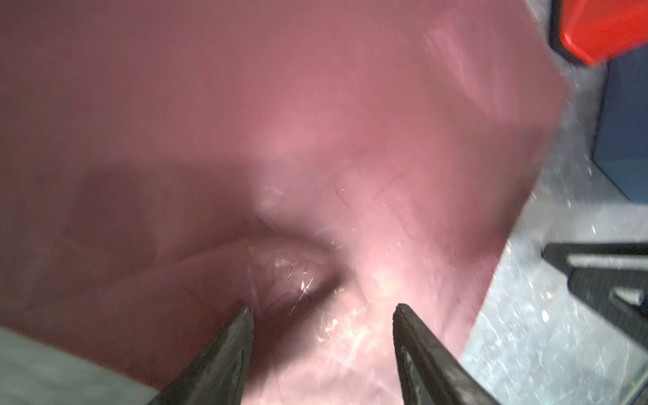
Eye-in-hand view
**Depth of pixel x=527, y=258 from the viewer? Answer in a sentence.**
Relative to the camera, pixel x=527, y=258 sits at a depth of 18.3cm.

